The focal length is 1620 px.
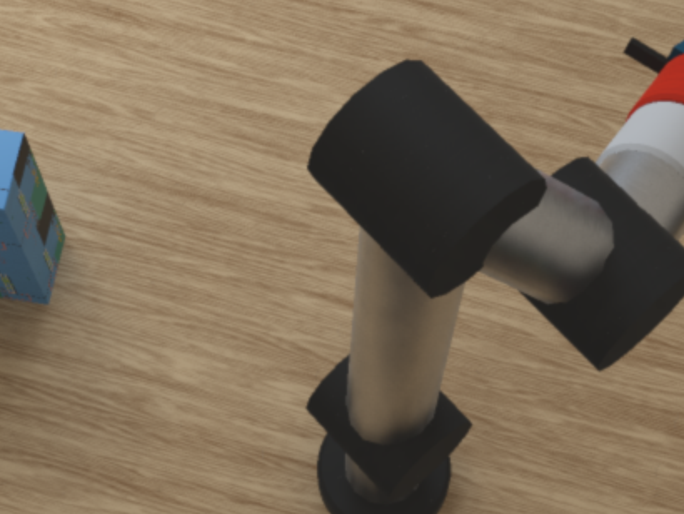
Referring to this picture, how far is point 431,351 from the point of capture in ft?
3.22

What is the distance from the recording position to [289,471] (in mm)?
1355

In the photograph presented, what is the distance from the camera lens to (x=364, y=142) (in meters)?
0.80

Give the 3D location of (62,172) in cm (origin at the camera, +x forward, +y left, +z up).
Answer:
(145.9, 25.4, 7.6)

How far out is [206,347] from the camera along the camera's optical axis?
4.581ft

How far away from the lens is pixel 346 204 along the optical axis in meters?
0.82

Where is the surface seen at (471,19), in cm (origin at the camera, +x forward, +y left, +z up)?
(152.0, -12.2, 22.4)

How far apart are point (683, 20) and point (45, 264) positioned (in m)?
0.63

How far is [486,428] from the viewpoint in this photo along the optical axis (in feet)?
4.49

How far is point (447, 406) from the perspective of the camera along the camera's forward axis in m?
1.17

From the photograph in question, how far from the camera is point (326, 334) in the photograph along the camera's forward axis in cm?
140.1

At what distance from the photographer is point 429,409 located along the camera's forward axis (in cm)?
111.0

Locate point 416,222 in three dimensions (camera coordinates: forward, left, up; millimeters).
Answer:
(786, -36, 17)
